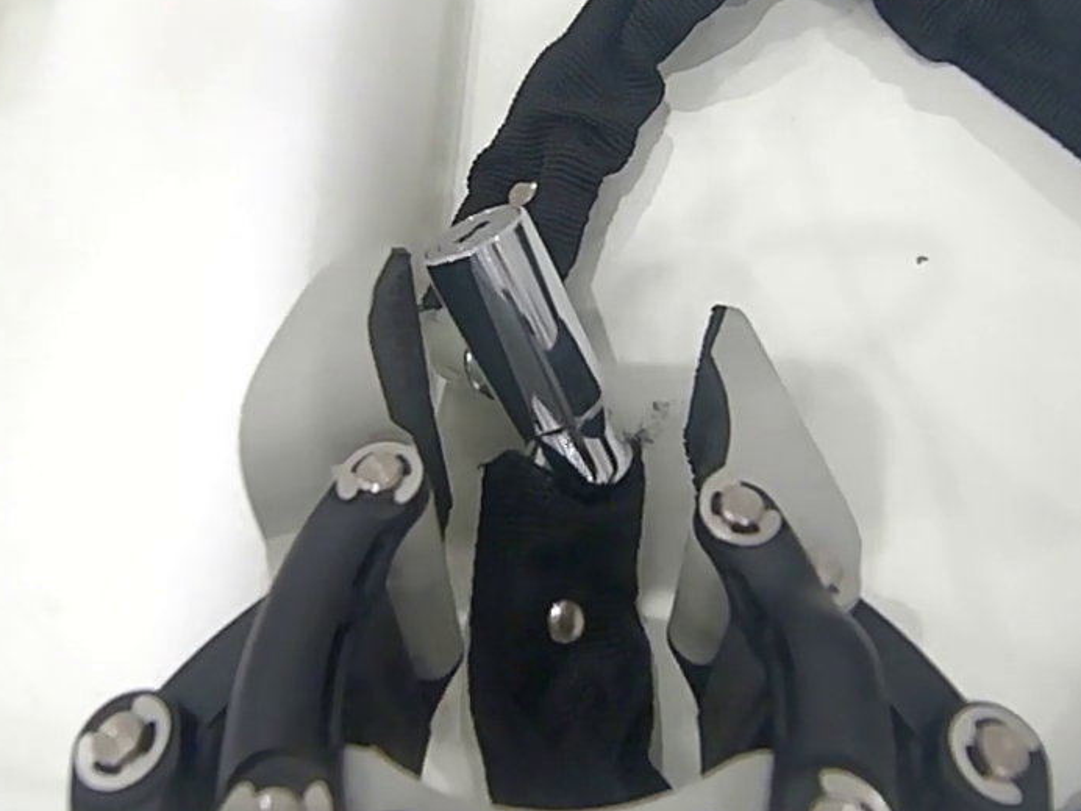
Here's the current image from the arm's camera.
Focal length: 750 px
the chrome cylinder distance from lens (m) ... 0.12
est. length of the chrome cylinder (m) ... 0.04
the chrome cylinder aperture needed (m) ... 0.02
